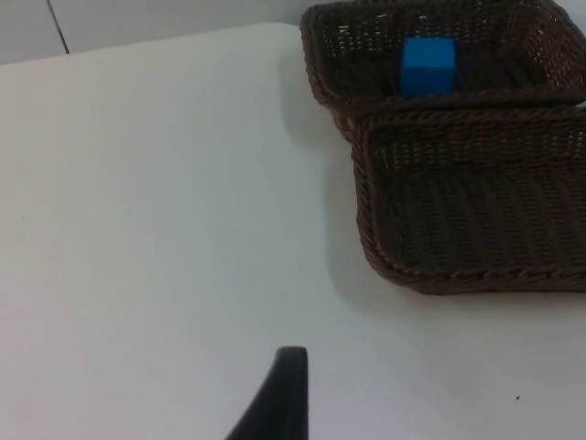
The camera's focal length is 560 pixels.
Prompt: Need depth of the surface at x=244, y=135 from the camera. Report lengths in cm. No need to be exact.
Response: 60 cm.

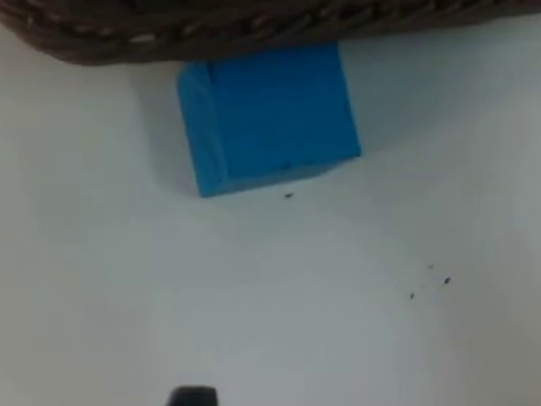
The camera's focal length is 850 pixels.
Prompt: Need depth of the surface at x=41, y=255 from the camera. Report lengths in cm. No need to be exact.
Response: 31 cm.

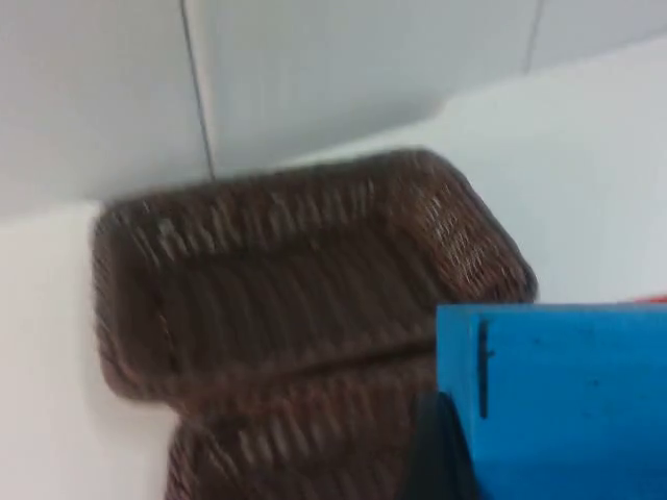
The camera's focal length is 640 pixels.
Prompt: Need depth of the surface at x=104, y=33 from the camera. Report lengths in cm. No need to be exact.
Response: 49 cm.

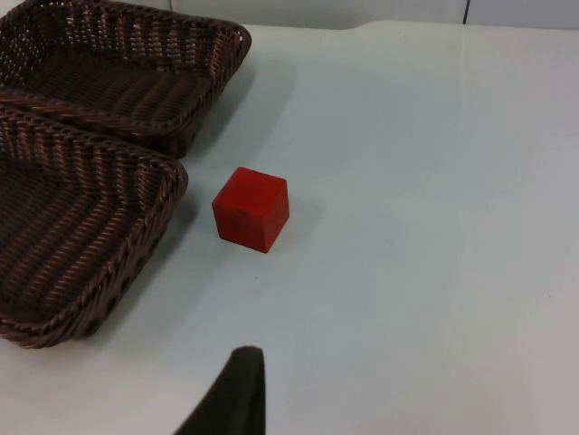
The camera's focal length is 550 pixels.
Prompt: Need depth of the surface at x=41, y=152 from the camera. Report lengths in cm. No need to be exact.
Response: 53 cm.

